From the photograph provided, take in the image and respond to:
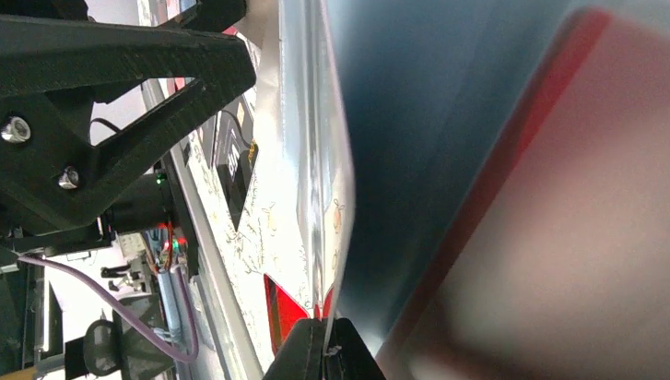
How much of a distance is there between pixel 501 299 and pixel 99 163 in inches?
4.66

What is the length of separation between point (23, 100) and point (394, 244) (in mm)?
103

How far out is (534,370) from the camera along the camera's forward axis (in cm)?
6.7

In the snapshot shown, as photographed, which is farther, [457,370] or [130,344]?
[130,344]

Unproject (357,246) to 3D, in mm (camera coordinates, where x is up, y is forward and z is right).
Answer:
(-16, 111, 6)

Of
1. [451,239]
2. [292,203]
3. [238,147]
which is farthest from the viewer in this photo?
[238,147]

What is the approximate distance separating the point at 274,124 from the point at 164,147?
4.4cm

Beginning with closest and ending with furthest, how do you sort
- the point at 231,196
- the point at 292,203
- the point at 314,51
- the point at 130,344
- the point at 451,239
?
the point at 451,239, the point at 314,51, the point at 292,203, the point at 231,196, the point at 130,344

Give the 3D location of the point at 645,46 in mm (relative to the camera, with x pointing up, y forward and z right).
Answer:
(17, 47, 36)

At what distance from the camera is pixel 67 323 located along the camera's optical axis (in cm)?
315.2

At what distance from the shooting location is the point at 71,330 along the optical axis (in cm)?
313.4

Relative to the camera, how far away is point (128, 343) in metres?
2.057

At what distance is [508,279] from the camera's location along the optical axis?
6.9 centimetres

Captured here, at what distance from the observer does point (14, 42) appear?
0.085m

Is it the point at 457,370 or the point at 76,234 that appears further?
the point at 76,234

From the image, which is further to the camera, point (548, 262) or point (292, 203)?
point (292, 203)

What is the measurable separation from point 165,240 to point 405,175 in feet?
1.362

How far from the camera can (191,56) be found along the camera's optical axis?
0.338 ft

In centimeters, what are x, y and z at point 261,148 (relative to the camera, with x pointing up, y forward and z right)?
(1.8, 16.9, -3.2)

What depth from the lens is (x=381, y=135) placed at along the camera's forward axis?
94 millimetres

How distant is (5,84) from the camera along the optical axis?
87 millimetres

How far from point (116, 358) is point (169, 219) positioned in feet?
6.884

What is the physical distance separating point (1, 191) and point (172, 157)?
0.337 meters
